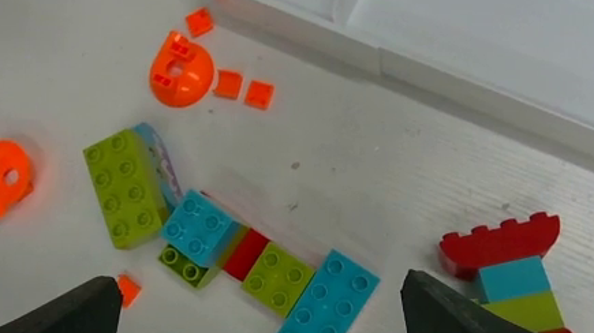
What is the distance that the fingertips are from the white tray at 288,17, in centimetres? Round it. 22 cm away.
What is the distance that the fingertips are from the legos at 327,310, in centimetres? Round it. 15 cm away.
